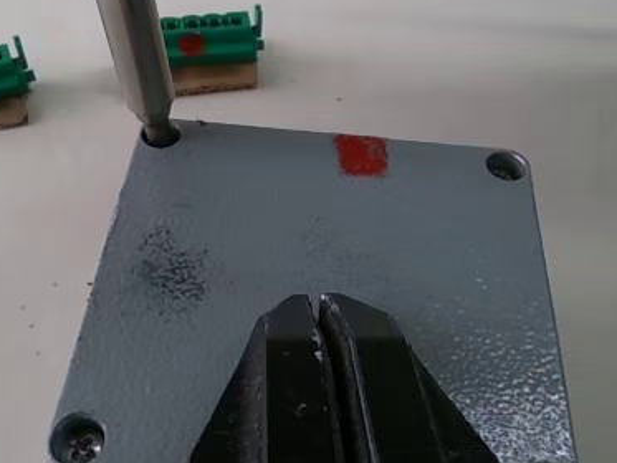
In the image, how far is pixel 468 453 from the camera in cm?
7.1

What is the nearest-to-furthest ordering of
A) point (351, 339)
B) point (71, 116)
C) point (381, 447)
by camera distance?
1. point (381, 447)
2. point (351, 339)
3. point (71, 116)

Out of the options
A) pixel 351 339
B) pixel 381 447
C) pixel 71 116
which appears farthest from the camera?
pixel 71 116

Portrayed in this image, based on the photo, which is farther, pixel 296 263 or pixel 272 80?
pixel 272 80

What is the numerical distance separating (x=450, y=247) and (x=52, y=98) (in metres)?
0.152

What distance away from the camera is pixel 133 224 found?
115mm

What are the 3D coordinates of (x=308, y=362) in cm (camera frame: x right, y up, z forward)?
(0.0, -1.7, 8.3)

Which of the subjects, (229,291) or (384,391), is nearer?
(384,391)

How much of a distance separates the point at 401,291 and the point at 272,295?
2.1 centimetres

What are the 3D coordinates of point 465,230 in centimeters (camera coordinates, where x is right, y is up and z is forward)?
(2.8, 0.0, 11.8)

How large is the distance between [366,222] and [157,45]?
4.6 cm

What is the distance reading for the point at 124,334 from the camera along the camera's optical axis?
0.335ft

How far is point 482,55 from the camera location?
240mm

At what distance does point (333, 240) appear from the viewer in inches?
4.41

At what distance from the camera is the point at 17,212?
18.2cm

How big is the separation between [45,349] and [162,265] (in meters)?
0.066

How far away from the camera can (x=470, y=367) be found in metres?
0.101

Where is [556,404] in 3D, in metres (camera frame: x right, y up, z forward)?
(0.037, -0.026, 0.099)

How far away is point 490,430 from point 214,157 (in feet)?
0.229

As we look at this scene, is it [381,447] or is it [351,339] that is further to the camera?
[351,339]

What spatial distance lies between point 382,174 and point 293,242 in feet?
0.080

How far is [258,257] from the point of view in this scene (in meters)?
0.111

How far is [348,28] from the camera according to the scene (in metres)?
0.242
